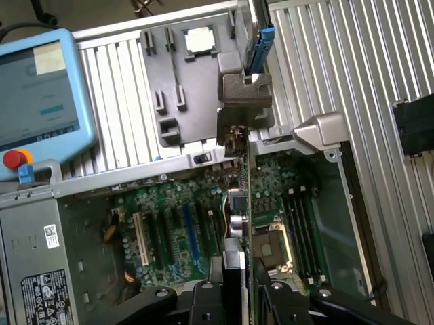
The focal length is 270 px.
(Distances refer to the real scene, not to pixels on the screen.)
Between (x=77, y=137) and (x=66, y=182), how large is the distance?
16.1 cm

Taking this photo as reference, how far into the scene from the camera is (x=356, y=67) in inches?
19.16

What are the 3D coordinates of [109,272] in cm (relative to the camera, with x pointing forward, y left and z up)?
(39.0, 15.7, -15.7)

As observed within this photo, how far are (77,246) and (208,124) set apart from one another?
0.28 metres

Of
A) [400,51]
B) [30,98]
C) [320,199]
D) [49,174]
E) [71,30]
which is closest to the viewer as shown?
[49,174]

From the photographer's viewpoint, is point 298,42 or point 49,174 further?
point 298,42

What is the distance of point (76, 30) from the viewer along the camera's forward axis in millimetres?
1364

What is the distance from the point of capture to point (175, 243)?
0.44 meters

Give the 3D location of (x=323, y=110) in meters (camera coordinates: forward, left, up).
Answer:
(0.480, -0.194, 0.101)

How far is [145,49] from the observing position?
46.0 centimetres

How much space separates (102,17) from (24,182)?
4.530ft

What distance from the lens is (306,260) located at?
0.44 metres

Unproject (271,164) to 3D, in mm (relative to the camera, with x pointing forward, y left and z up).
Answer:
(450, -93, 1)

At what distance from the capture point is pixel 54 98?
1.453 feet

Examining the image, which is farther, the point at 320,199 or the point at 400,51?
the point at 400,51

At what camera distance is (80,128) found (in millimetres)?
432

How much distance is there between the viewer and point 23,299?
292mm

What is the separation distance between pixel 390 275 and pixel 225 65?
1.476 feet

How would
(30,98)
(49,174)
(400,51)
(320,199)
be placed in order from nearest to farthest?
(49,174) → (320,199) → (30,98) → (400,51)

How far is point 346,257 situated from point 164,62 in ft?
1.39

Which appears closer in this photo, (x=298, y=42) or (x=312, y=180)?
(x=312, y=180)

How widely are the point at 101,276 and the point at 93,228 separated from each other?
68 millimetres

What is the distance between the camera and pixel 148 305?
86 millimetres
